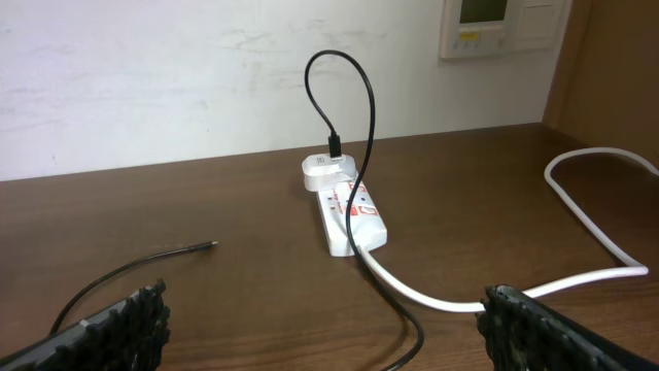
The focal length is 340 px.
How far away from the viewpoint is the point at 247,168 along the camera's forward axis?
0.56 m

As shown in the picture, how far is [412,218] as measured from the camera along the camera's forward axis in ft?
1.37

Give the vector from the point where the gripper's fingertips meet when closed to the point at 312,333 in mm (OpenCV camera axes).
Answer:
(-12, 90, 186)

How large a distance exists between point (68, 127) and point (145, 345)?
2.015ft

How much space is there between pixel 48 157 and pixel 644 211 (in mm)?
879

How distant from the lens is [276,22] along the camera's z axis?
521mm

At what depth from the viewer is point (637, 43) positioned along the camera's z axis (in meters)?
0.49

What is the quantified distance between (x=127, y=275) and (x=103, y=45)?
0.36 metres

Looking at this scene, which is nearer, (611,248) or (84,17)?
(611,248)

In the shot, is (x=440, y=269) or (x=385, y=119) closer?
(x=440, y=269)

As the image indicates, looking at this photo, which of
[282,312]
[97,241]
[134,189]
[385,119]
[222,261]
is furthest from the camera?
[385,119]

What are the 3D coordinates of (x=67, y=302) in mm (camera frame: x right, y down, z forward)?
(-253, 115, 324)

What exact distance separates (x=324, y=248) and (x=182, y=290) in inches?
5.95

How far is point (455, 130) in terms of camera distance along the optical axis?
66.8cm

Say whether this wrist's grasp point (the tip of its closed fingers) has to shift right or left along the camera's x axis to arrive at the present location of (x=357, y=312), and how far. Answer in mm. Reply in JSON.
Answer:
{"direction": "right", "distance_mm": 28}

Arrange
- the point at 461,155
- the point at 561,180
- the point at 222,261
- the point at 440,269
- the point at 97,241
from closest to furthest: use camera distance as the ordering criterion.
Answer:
the point at 440,269, the point at 222,261, the point at 97,241, the point at 561,180, the point at 461,155

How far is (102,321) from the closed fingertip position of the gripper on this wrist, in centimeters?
5.4

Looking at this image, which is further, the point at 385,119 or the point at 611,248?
the point at 385,119

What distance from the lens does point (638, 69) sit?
49.1 cm

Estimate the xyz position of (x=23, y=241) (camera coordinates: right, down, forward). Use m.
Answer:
(-0.381, 0.071, 0.416)

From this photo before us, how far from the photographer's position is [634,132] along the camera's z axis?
0.51 m

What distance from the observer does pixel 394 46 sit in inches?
22.38

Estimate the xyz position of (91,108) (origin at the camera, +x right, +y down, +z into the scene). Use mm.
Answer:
(-382, -124, 538)

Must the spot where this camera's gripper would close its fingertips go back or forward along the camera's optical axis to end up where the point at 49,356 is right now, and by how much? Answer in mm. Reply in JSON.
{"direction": "back", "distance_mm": 36}

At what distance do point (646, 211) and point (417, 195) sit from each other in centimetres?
27.1

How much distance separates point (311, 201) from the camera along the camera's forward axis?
0.46 meters

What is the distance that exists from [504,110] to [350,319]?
56.6 centimetres
